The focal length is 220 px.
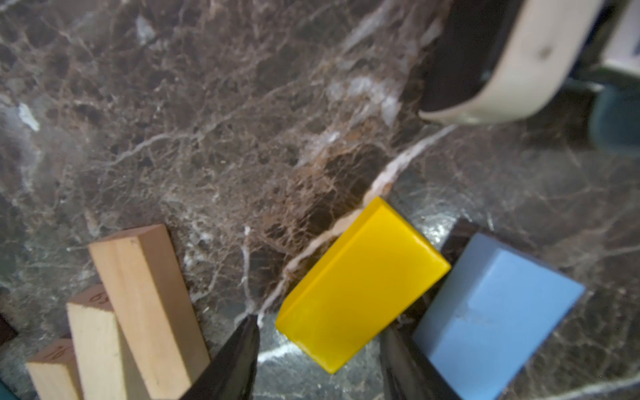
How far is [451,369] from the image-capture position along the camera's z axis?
0.265 feet

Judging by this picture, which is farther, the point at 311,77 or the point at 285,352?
the point at 285,352

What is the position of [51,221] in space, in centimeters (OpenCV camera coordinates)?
(-12.8, 0.9, 10.8)

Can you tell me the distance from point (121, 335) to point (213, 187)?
0.254ft

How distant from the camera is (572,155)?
74 mm

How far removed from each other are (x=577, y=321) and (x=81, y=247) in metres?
0.218

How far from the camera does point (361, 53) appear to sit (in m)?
0.075

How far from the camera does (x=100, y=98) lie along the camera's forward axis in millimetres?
90

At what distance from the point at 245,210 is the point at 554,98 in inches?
4.44

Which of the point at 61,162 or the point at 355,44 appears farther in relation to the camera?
the point at 61,162

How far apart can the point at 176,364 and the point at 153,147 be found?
89mm

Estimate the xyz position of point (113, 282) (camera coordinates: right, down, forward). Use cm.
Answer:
(-8.5, 3.2, 9.3)

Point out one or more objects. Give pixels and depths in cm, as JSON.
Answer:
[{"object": "light blue block", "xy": [495, 312], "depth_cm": 7.4}, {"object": "yellow block", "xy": [360, 283], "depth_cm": 7.8}]

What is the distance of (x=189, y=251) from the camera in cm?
10.1

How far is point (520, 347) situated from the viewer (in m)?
0.076

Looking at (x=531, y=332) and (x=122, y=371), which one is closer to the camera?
(x=531, y=332)

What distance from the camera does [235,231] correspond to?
9.6 centimetres

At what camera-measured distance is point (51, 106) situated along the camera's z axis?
0.094 metres
